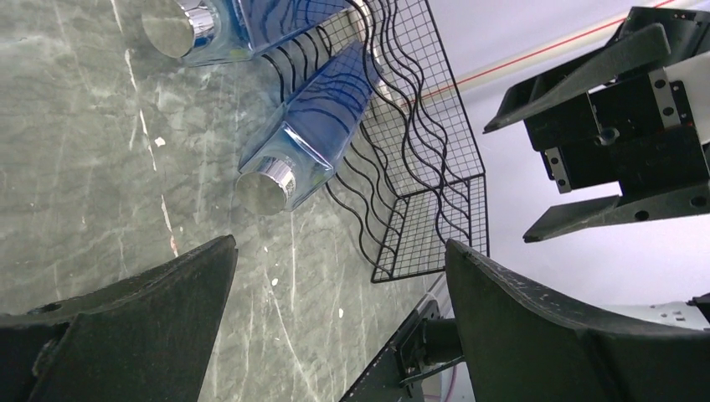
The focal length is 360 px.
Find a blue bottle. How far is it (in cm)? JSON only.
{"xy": [294, 151], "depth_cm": 24.4}
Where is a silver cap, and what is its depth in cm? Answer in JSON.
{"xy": [178, 21], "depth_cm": 20.2}
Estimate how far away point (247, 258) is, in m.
0.288
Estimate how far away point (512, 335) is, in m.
0.085
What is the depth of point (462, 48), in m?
0.757
